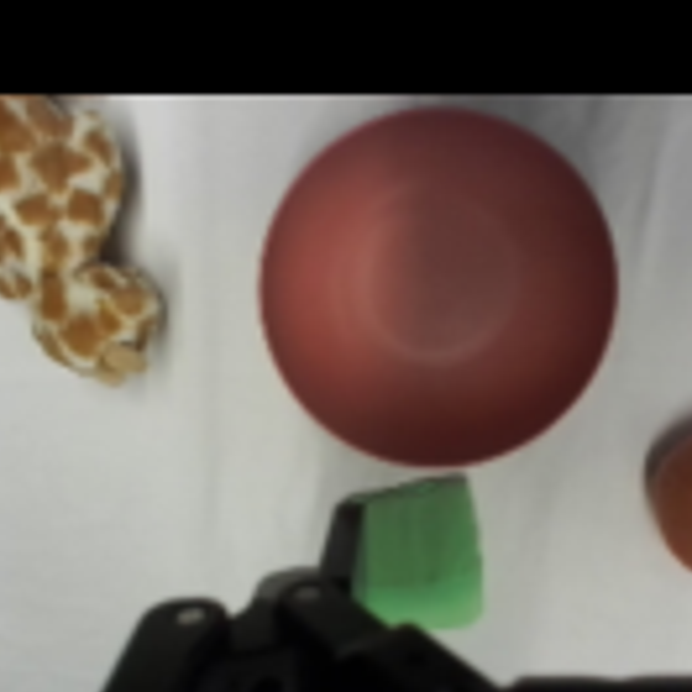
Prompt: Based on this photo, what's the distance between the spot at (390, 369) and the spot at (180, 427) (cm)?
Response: About 13.6 cm.

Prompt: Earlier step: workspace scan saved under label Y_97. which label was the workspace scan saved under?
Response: Y_97

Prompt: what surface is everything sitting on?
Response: a white cloth-like surface

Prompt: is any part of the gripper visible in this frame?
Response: Yes, black gripper parts show along the bottom edge.

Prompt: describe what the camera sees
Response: A red bowl on a white surface with a green block by the black gripper below it, a brown-and-white patterned toy on the left and part of a reddish-brown object at the right edge.

